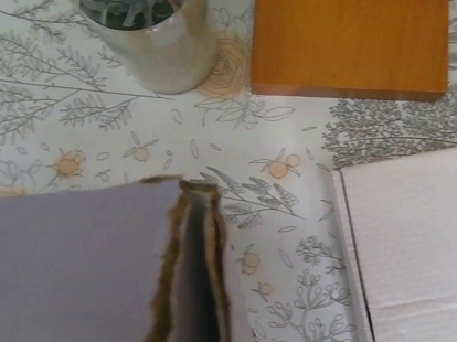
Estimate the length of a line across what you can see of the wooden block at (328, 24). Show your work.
Physical size ≈ 12.0 cm
Opposite edges: (254, 24), (449, 24)
Size in pixels = 449 - 254 = 195 px
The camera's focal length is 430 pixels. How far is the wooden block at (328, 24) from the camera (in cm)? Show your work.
Depth = focal length · physical size / size in pixels = 430 · 12.0 / 195 = 26.5 cm
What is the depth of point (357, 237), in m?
0.241
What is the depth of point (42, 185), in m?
0.284
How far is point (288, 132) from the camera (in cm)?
27.9
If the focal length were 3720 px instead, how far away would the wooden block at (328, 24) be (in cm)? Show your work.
Depth = focal length · physical size / size in pixels = 3720 · 12.0 / 195 = 228.9 cm
